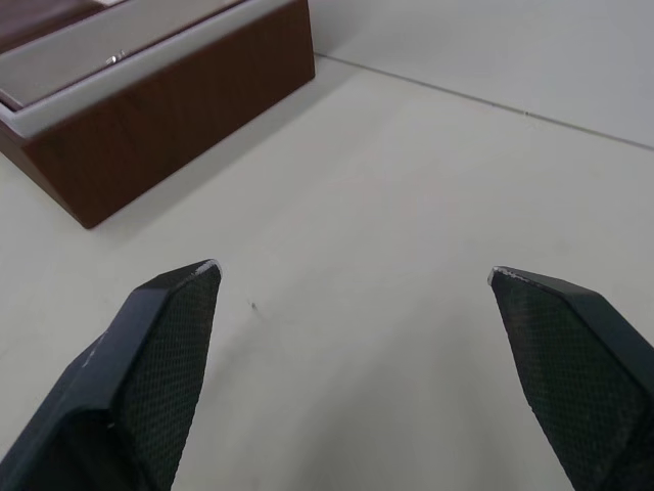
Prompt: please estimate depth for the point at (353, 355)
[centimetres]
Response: The point at (353, 355) sits about 13.6 centimetres away.

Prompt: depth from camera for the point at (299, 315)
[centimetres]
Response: The depth is 15.0 centimetres.

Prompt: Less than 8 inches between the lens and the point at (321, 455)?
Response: yes

